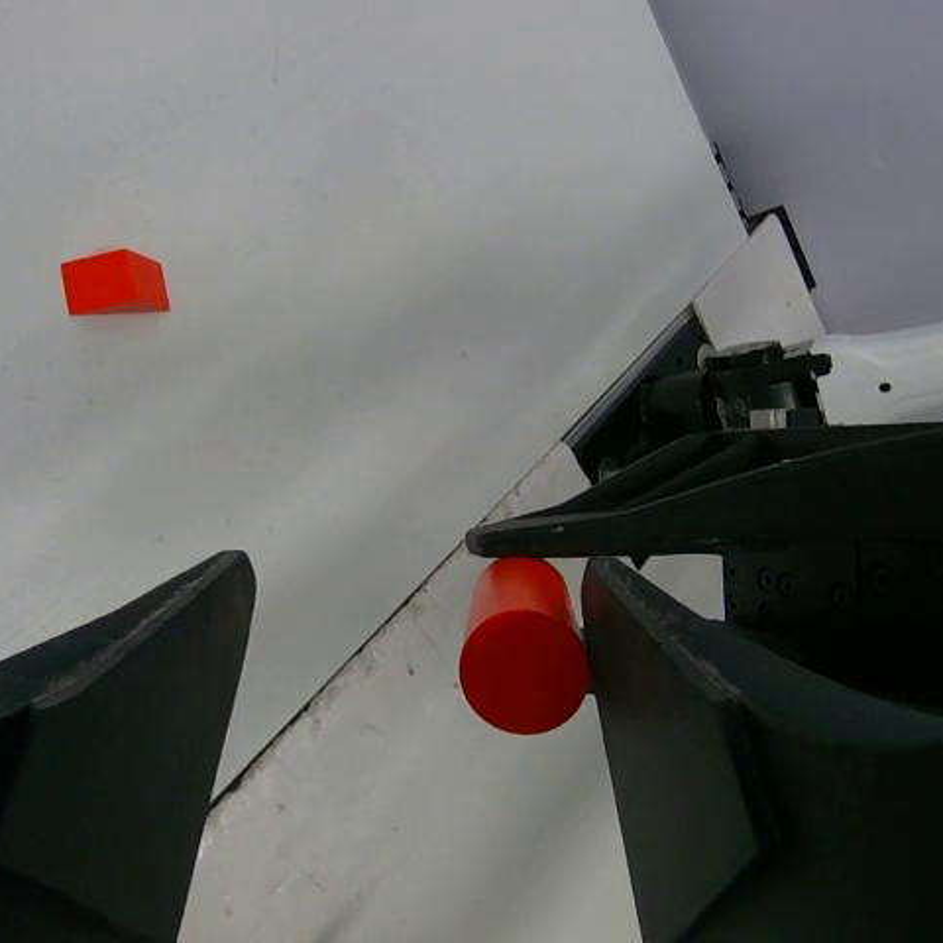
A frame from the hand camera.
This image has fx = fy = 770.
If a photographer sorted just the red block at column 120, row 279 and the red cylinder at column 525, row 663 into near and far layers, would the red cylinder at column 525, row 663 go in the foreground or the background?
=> the foreground
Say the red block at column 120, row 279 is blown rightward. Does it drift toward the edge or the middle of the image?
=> the middle
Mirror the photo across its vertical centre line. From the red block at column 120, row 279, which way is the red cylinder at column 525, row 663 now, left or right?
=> left
